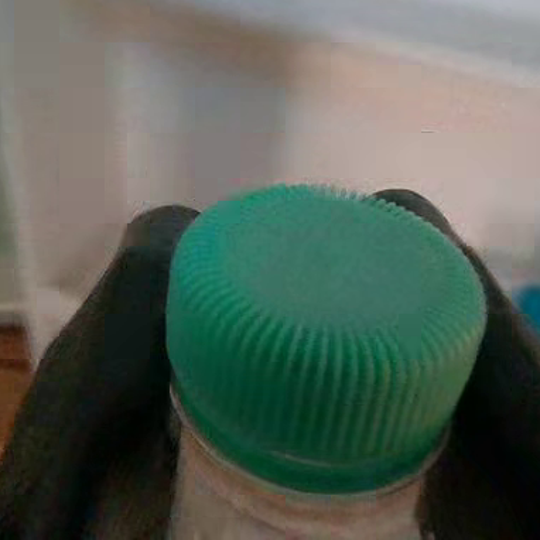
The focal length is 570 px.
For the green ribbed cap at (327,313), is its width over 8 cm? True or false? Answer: False.
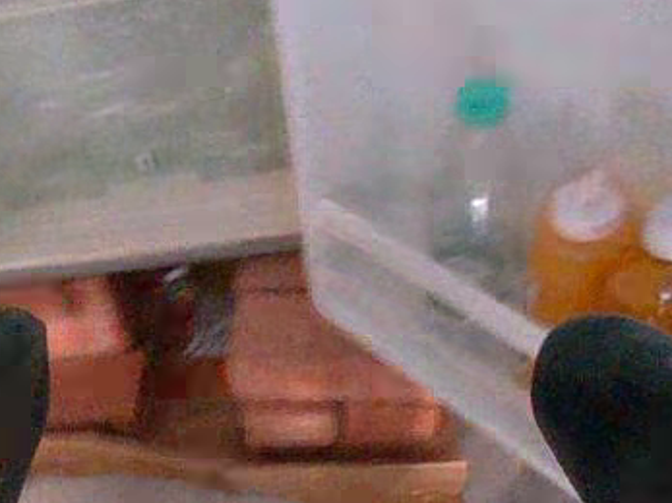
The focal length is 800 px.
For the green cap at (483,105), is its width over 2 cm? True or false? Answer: True.
